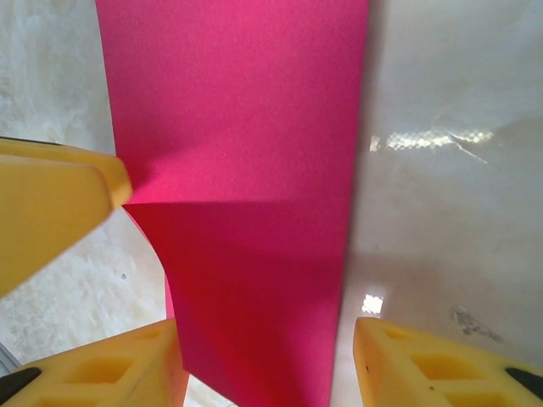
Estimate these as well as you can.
camera range to pixel 194,91:
114 mm
depth of pixel 459,291:
83 mm
foreground pick, pixel 170,342 vs pixel 191,40:
pixel 170,342
camera range to pixel 403,78:
82 mm
pixel 372,80 observed depth:
87 mm
measured depth of pixel 534,204:
71 mm
